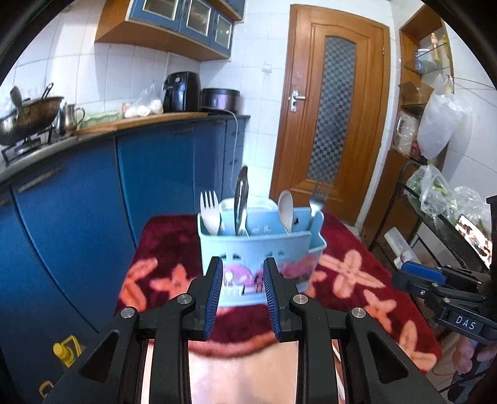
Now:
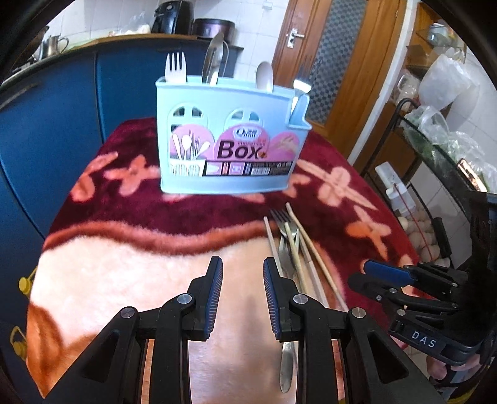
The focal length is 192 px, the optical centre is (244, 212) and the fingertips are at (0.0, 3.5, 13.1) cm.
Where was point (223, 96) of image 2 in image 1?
[257, 246]
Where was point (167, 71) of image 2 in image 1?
[202, 207]
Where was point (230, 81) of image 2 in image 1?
[256, 214]
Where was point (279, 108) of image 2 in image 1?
[300, 243]
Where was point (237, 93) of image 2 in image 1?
[268, 242]
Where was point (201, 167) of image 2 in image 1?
[240, 289]
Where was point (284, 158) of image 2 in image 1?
[305, 272]
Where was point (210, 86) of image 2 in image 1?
[247, 239]
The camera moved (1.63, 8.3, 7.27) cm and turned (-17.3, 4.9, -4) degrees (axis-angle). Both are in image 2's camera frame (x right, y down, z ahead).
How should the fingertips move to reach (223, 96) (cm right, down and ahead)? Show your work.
Match in image 1: (257, 246)
Lens distortion: too large to triangulate
Depth ≈ 16.3 cm
Right of the camera ≈ -2.1 cm
Down from the camera ≈ -11.4 cm
From the fingertips = (right, down, depth) - fingertips = (-2.1, -11.4, 16.3) - (0.0, 3.5, 13.1) = (-2.1, -14.9, 3.2) cm
If I closed now, would that point be between the fingertips? no
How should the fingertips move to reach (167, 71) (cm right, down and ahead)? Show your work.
Match in image 1: (202, 207)
Lens distortion: too large to triangulate
Depth ≈ 16.9 cm
Right of the camera ≈ -9.2 cm
Down from the camera ≈ -16.9 cm
From the fingertips = (right, down, depth) - fingertips = (-9.2, -16.9, 16.9) - (0.0, 3.5, 13.1) = (-9.2, -20.4, 3.8) cm
If I closed now, would that point be between the fingertips? no
